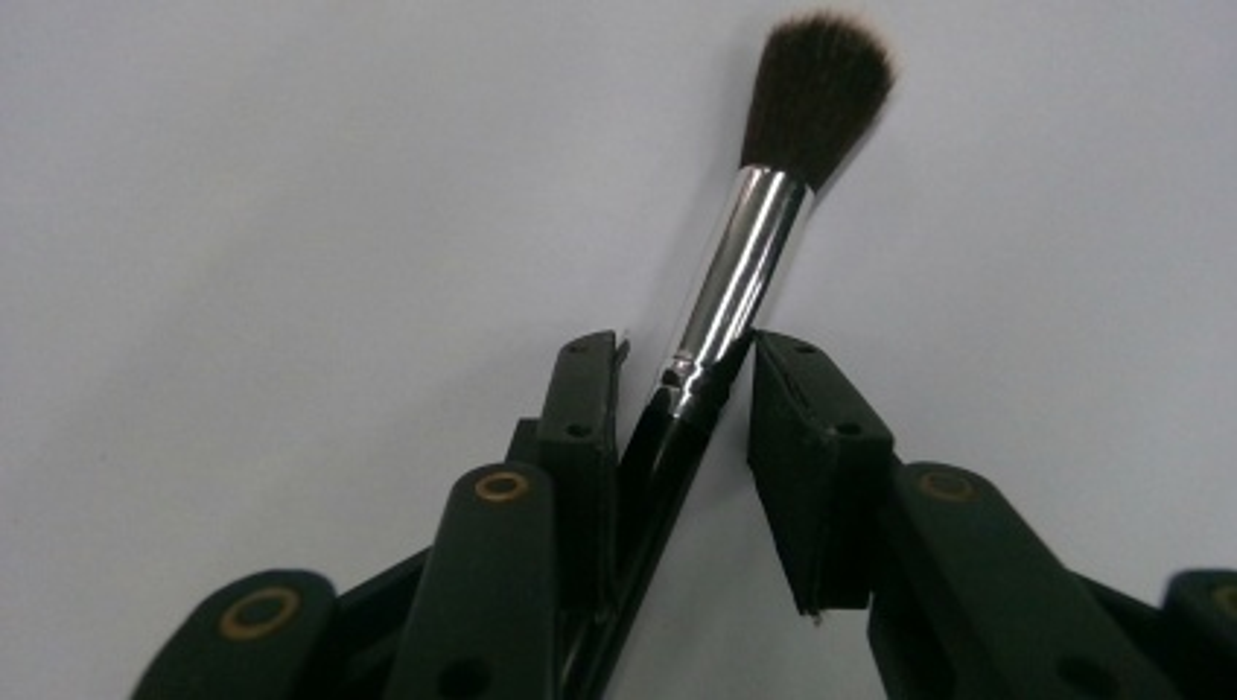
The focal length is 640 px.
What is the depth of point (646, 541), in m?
0.095
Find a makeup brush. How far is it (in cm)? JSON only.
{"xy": [821, 80], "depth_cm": 9.7}
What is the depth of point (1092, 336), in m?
0.112
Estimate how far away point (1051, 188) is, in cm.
11.7
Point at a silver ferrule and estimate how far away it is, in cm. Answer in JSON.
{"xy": [771, 196], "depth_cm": 9.6}
